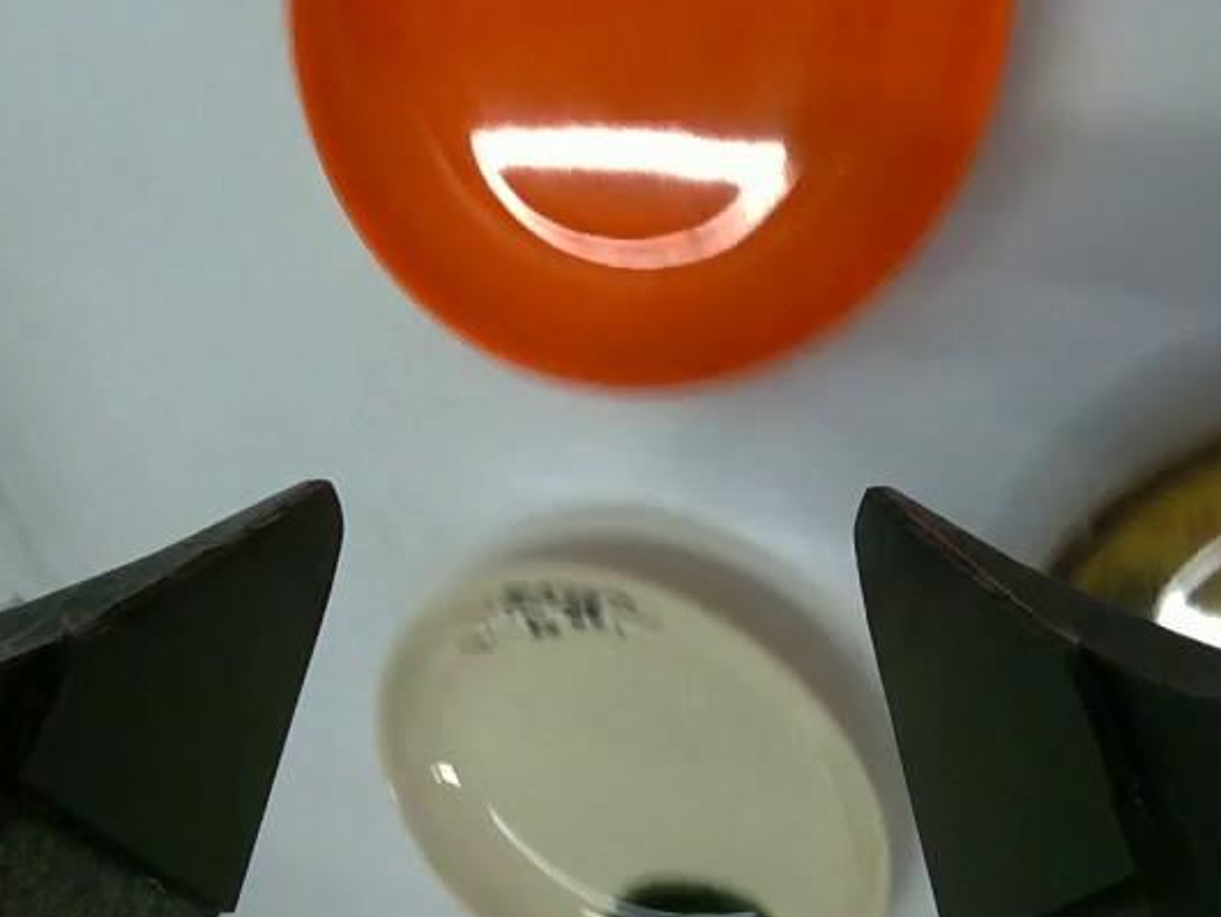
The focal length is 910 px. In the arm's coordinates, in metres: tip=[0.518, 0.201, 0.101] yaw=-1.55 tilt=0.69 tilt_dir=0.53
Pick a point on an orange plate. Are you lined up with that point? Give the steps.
Orange plate: at (655, 97)
Going straight down, the gripper lands at: (724, 388)
Gap right in the picture ~ -0.015 m
Gap up in the picture ~ 0.066 m
Picture right, in the arm's axes = (cos(yaw), sin(yaw)) = (cos(-1.55), sin(-1.55)) = (0.021, -1.000)
Picture up, in the arm's axes = (-sin(yaw), cos(yaw)) = (1.000, 0.021)
Move = gap right * picture right + gap up * picture up = -0.015 * (0.021, -1.000) + 0.066 * (1.000, 0.021) = (0.066, 0.016) m
New position = tip + move = (0.518, 0.201) + (0.066, 0.016) = (0.584, 0.217) m
Distance to move = sqrt(0.066**2 + 0.016**2) = 0.068 m
Lined up (within 0.02 m)? 0.068 >= 0.02, so no
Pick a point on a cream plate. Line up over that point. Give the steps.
Cream plate: at (643, 766)
Going straight down, the gripper lands at: (724, 388)
Gap right in the picture ~ -0.021 m
Gap up in the picture ~ -0.115 m
Picture right, in the arm's axes = (cos(yaw), sin(yaw)) = (cos(-1.55), sin(-1.55)) = (0.021, -1.000)
Picture up, in the arm's axes = (-sin(yaw), cos(yaw)) = (1.000, 0.021)
Move = gap right * picture right + gap up * picture up = -0.021 * (0.021, -1.000) + (-0.115) * (1.000, 0.021) = (-0.115, 0.019) m
New position = tip + move = (0.518, 0.201) + (-0.115, 0.019) = (0.403, 0.220) m
Distance to move = sqrt((-0.115)**2 + 0.019**2) = 0.117 m
Lined up before the move (within 0.02 m)? 0.117 >= 0.02, so no
